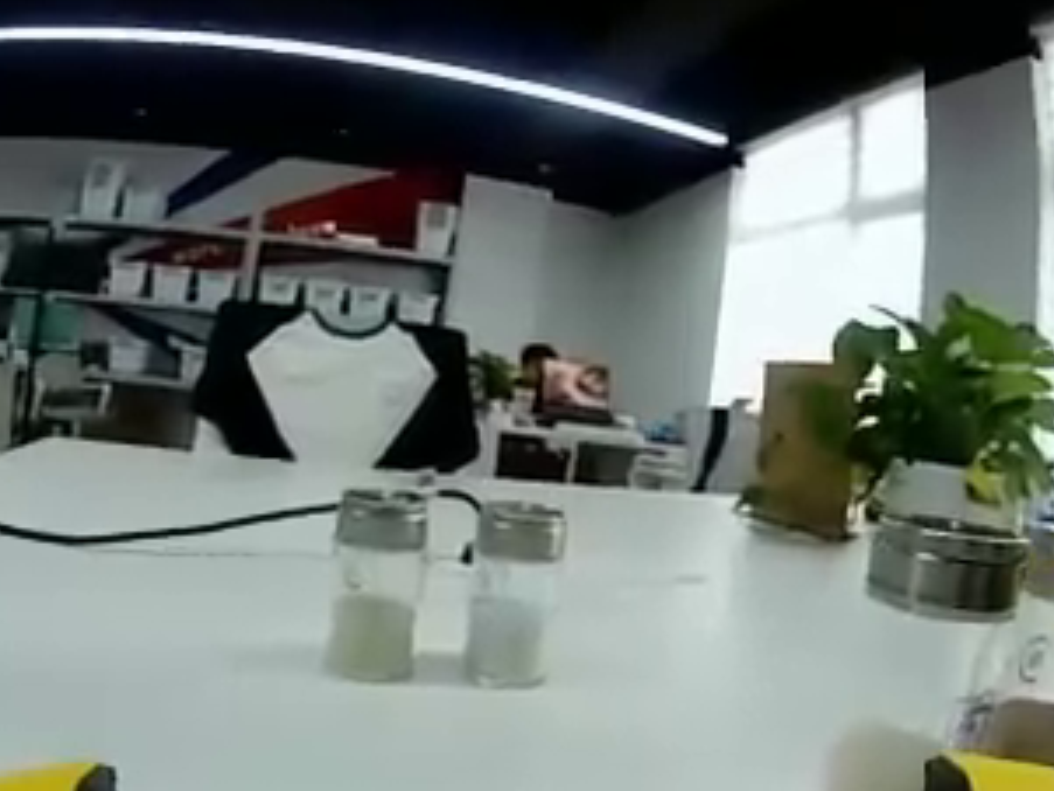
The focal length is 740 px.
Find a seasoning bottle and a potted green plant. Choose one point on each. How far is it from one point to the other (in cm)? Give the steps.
Seasoning bottle: pixel (383, 523), depth ≈ 33.9 cm
Potted green plant: pixel (961, 404), depth ≈ 83.4 cm
Offset in the image plane ≈ 63.1 cm
Depth offset = 83.4 - 33.9 = 49.5 cm
Distance = √(offset in the image plane² + depth offset²) = √(63.1² + 49.5²) = 80.2 cm
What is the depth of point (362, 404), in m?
1.207
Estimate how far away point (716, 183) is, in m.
4.429
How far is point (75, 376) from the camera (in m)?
4.304
